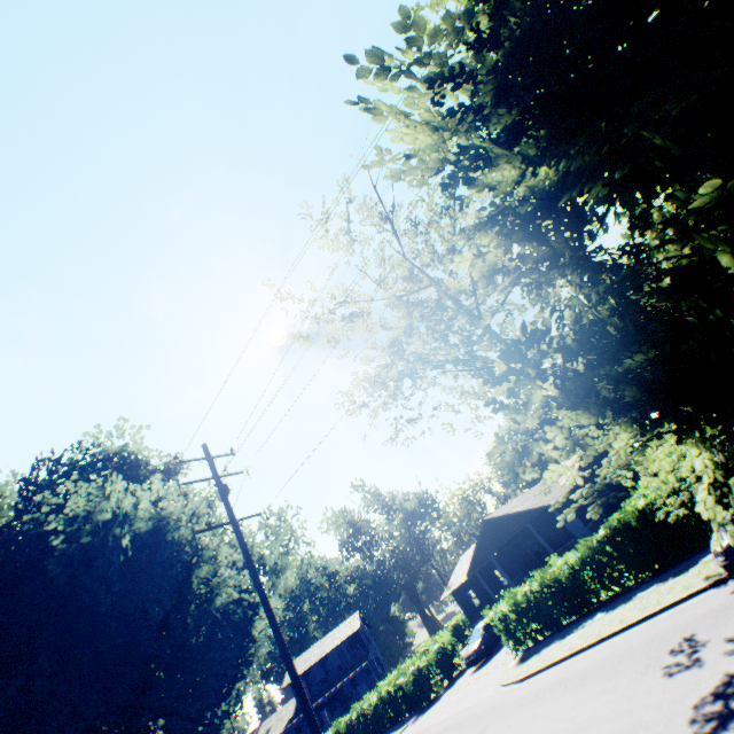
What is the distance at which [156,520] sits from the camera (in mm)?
18922

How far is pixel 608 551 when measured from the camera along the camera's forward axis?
52.1 feet

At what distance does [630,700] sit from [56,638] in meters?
20.9

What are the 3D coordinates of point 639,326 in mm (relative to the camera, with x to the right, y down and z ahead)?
(2005, -300, 2701)

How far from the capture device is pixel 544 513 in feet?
104

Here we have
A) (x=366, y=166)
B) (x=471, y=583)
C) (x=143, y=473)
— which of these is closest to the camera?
(x=366, y=166)

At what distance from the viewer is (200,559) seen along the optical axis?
20156 mm

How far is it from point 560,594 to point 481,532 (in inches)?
460

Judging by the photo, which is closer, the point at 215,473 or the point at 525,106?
the point at 525,106

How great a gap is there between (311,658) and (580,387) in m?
59.2

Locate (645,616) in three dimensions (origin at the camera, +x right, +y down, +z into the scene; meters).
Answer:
(8.91, 7.99, 11.76)

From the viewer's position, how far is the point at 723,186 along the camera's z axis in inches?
67.4

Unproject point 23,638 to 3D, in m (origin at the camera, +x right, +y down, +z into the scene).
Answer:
(-13.55, 10.70, 14.48)

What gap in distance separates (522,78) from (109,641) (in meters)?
26.9

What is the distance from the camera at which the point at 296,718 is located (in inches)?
1585

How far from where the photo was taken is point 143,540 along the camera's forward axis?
58.2 feet

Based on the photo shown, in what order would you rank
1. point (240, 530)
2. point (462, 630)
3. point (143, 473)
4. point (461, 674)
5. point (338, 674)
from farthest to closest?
point (338, 674)
point (462, 630)
point (143, 473)
point (461, 674)
point (240, 530)

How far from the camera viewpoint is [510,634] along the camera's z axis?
19.4 metres

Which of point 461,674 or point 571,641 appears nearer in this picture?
point 571,641

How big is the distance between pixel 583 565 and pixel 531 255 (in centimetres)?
1892

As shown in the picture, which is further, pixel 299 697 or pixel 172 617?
pixel 172 617

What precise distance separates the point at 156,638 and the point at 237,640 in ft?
15.4

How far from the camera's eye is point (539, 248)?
2.66 m
